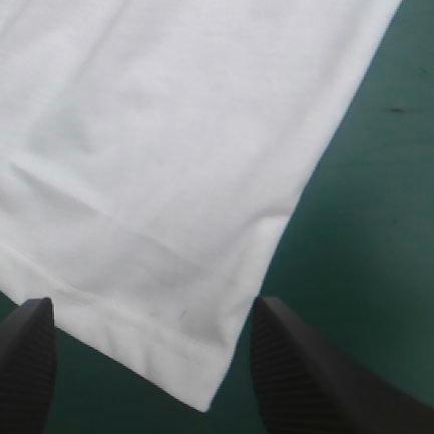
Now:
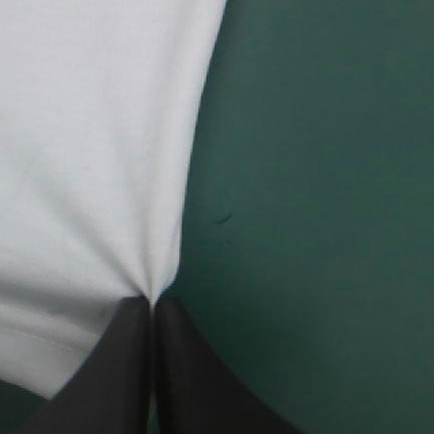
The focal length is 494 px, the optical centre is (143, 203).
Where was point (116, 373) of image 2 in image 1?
on the gripper
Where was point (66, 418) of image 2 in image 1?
on the gripper
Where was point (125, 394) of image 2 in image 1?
on the gripper
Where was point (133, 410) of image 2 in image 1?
on the gripper
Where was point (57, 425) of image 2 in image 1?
on the gripper
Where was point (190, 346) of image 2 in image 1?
on the gripper
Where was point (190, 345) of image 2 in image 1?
on the gripper
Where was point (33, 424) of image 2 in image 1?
on the gripper
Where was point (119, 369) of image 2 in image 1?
on the gripper
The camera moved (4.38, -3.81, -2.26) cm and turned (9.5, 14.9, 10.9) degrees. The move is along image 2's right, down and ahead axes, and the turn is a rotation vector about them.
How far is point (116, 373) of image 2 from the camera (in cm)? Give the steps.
Same point in image 1: it moves with the camera, so can't triangulate
Estimated depth ≈ 8.4 cm
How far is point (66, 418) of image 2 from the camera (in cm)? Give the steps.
Same point in image 1: it moves with the camera, so can't triangulate
Estimated depth ≈ 7.1 cm
